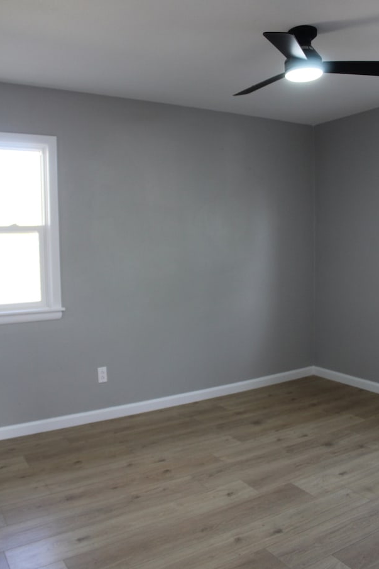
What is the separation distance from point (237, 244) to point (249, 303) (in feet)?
1.83

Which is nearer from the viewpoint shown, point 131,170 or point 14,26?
point 14,26

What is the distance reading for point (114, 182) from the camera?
12.8ft

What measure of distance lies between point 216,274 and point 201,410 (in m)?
1.18

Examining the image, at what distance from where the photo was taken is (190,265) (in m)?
4.33

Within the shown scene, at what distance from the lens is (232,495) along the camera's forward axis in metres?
2.79

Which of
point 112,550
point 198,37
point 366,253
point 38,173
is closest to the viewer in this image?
point 112,550

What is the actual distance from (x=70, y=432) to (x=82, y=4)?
2.79 metres

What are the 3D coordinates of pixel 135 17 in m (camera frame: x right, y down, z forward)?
(-0.27, -1.31, 2.47)

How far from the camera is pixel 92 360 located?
392 centimetres

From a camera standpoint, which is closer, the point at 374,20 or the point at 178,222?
the point at 374,20

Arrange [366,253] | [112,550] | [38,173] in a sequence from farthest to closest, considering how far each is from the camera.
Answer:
[366,253]
[38,173]
[112,550]

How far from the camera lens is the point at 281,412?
412 cm

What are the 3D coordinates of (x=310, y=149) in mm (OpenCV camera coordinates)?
(1198, -1341, 5001)

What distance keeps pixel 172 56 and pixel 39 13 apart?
0.87 m

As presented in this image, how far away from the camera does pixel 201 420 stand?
13.0 ft

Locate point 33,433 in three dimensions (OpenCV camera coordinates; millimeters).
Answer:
(-1135, 1085, 3679)

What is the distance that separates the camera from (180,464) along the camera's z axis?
10.5 feet

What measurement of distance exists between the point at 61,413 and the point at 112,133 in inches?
85.3

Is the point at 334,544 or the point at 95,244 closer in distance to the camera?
the point at 334,544

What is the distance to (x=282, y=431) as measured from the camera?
3714mm

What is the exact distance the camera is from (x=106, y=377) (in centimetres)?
398

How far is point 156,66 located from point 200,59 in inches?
12.0
